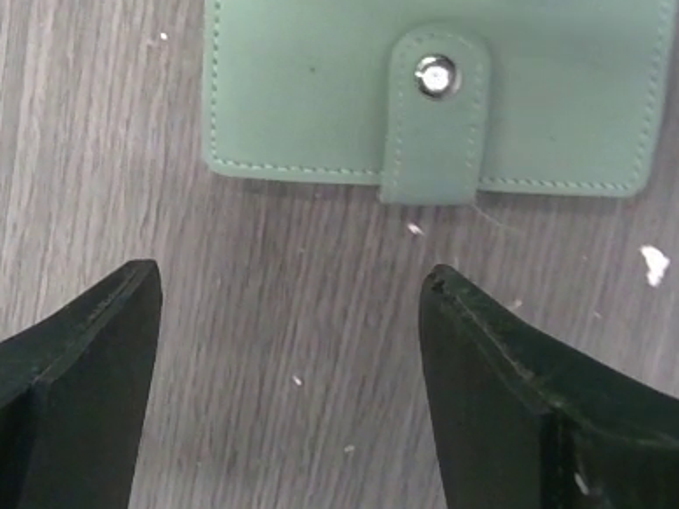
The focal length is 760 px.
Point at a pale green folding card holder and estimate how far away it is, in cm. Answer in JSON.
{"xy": [336, 9], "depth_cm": 16.4}
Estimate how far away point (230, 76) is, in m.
0.169
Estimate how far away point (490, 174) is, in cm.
17.4
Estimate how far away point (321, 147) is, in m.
0.172
